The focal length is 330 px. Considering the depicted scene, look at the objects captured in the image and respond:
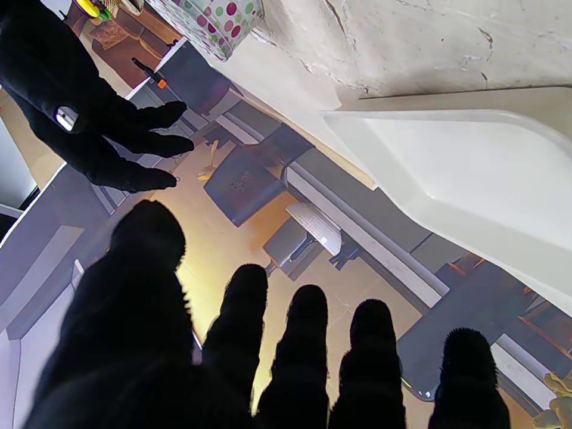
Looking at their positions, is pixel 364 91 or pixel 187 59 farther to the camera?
pixel 187 59

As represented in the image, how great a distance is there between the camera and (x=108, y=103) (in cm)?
31.2

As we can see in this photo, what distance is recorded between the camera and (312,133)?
71.7cm

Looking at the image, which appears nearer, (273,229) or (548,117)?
(548,117)

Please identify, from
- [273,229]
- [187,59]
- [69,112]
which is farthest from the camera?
[187,59]

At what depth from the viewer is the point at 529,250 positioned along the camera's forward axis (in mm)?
306

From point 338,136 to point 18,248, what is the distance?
117.9 centimetres

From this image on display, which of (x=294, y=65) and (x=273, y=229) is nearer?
(x=294, y=65)

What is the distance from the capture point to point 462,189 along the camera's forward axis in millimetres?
349

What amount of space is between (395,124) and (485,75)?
13.8cm

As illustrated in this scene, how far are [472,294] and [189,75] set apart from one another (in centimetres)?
97.2

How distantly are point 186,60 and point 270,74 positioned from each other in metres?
0.594

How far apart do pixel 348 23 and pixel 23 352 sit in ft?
3.751

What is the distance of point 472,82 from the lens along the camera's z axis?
0.734 feet

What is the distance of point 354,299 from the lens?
21.26 inches

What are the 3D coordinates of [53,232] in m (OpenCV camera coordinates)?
(-0.734, 0.056, 1.020)

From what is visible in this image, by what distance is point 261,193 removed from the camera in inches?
28.04

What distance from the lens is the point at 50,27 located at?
262 mm

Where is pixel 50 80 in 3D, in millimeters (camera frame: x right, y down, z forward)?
(-174, -99, 240)

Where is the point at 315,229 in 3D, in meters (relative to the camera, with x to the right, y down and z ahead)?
(0.056, 0.029, 0.624)

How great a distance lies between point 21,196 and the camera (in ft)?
9.967

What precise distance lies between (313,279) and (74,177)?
0.924 metres

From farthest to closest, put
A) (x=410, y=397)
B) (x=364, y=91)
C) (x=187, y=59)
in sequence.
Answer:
(x=187, y=59) > (x=410, y=397) > (x=364, y=91)
